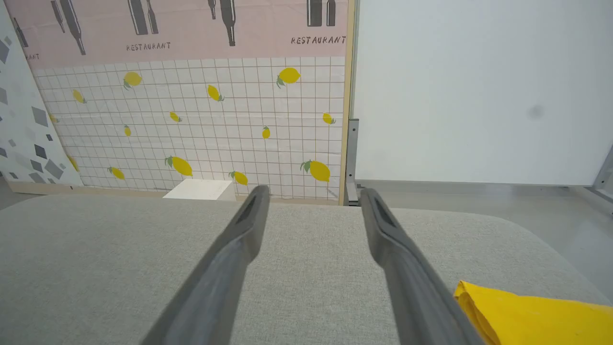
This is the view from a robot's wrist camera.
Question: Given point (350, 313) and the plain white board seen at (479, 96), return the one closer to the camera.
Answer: It's point (350, 313).

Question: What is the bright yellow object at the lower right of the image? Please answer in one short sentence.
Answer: It appears to be a piece of yellow cloth, only partly in view.

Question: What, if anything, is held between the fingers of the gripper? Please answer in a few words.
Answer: Nothing

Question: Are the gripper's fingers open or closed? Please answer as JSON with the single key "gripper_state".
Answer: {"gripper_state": "open"}

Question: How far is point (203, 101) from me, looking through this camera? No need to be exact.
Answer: 35 inches or so.

